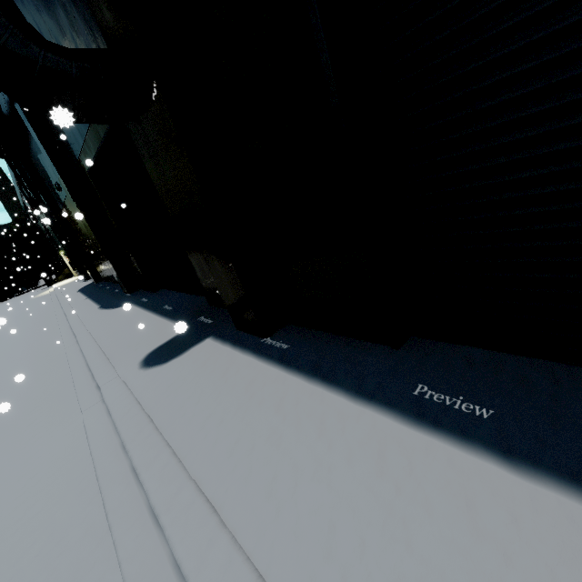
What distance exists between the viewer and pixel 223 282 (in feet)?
15.9

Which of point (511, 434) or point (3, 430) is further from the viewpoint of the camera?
point (3, 430)

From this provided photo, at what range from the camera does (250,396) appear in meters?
3.54

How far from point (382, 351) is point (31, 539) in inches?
167

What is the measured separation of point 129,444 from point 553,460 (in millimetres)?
3985

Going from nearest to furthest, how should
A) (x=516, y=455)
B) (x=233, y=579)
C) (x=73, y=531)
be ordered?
(x=233, y=579), (x=516, y=455), (x=73, y=531)

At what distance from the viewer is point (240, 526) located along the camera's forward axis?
2.19 meters

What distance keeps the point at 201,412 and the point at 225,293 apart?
204 cm

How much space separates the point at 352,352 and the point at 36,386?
763cm

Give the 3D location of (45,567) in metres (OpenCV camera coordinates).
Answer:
(-2.27, 2.55, 2.68)

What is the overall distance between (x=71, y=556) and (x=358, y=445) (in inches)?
113

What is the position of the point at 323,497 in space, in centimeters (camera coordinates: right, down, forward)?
(24, 155, 218)

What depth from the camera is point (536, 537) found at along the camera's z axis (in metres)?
1.61

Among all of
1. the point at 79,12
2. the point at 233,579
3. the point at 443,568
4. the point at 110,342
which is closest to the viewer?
the point at 443,568

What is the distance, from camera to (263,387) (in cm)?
361

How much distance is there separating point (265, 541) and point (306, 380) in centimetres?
163

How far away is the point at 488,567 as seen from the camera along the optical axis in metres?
1.58

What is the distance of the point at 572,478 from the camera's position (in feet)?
5.91

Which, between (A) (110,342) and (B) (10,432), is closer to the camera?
(B) (10,432)

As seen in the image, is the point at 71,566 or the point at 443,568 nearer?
the point at 443,568

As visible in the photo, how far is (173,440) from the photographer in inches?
129

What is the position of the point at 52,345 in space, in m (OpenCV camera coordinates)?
(-8.11, 1.84, 9.89)

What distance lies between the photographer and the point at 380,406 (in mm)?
2762
